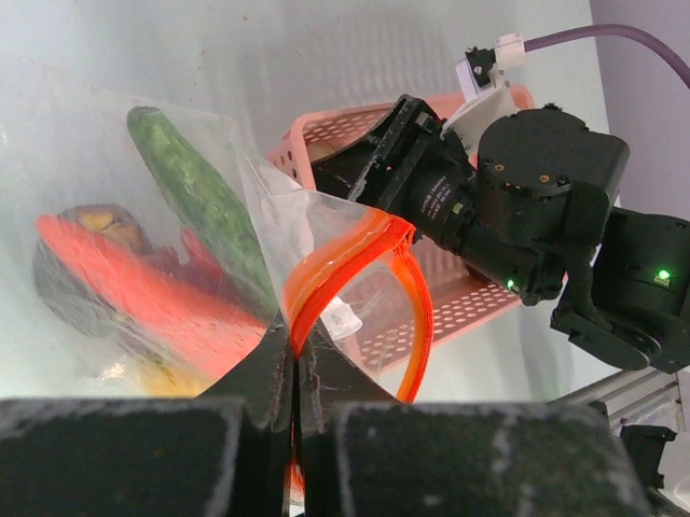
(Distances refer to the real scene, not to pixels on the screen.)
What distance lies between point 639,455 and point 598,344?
0.312 meters

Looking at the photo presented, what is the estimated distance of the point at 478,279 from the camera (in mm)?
532

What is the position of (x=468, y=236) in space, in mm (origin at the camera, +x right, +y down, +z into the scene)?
(79, -14, 310)

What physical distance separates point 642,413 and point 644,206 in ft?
1.052

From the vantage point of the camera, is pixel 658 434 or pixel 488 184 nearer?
pixel 488 184

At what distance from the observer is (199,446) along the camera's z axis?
3.1 centimetres

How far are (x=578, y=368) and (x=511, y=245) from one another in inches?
17.82

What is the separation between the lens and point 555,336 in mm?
629

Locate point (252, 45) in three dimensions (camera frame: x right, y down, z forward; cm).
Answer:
(-8.5, -19.6, 41.9)

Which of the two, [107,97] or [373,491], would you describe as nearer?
[373,491]

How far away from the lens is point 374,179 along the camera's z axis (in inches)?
12.81

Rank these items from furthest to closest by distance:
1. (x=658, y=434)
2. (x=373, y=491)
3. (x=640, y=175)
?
(x=640, y=175) → (x=658, y=434) → (x=373, y=491)

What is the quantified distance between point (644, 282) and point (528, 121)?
0.353 feet

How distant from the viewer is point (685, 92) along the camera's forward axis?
28.27 inches

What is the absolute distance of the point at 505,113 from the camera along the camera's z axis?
340 mm

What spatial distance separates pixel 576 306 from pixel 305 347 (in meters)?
0.215

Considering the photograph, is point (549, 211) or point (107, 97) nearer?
point (549, 211)

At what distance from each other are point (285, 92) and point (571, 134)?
10.69 inches

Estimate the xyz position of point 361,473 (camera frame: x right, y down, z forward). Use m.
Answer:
(0.001, 0.014, 0.031)

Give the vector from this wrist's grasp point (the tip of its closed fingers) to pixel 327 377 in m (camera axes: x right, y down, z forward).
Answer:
(0.011, 0.004, -0.059)

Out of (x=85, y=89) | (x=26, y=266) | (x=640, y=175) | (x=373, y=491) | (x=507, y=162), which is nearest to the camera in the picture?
(x=373, y=491)

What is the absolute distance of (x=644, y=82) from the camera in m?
0.756

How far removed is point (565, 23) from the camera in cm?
70.2

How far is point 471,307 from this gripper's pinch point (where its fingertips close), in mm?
351

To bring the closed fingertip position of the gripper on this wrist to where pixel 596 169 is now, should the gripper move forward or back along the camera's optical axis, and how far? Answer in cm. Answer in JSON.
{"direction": "forward", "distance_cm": 8.4}

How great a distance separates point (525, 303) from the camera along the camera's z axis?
304 mm

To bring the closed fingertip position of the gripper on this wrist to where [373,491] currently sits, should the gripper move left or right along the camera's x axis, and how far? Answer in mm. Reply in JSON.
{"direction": "right", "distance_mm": 17}
